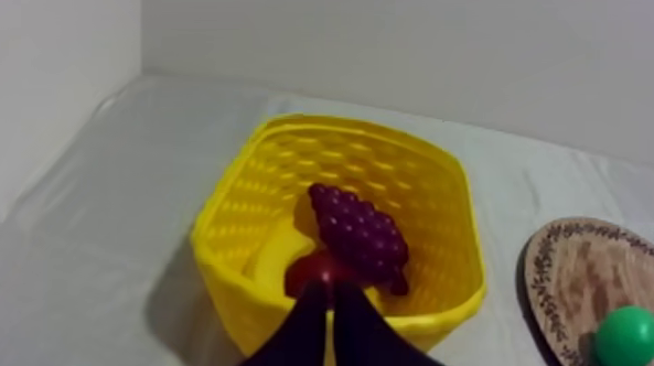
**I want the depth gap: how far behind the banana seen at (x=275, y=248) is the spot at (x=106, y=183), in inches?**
2.8

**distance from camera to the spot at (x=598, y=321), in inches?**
14.2

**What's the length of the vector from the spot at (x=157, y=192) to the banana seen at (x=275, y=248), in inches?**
6.6

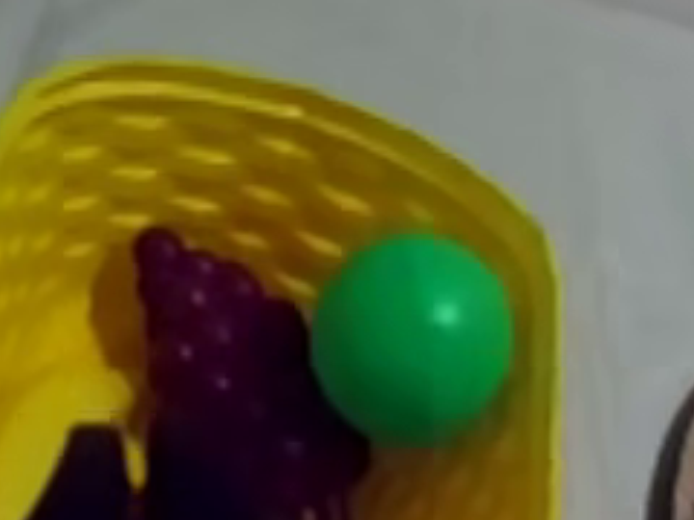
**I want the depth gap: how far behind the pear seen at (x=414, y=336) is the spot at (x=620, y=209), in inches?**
7.9

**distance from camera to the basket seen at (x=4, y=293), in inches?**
14.6

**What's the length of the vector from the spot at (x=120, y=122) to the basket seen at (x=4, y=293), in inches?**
2.8

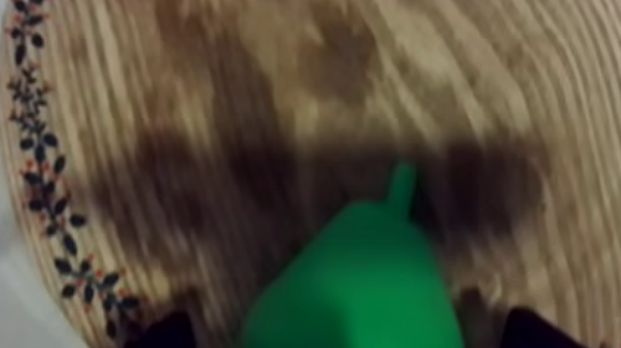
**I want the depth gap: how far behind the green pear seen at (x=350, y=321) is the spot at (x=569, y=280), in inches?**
1.3

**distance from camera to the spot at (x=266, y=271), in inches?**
6.9

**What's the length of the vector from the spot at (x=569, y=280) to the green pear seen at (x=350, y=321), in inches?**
3.6

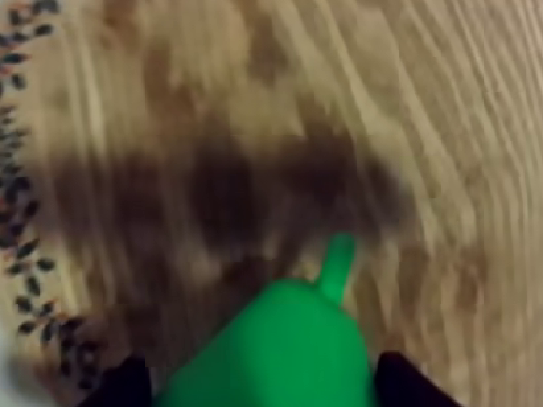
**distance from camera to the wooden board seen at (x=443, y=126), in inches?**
7.6

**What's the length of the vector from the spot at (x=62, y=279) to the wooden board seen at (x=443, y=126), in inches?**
6.6

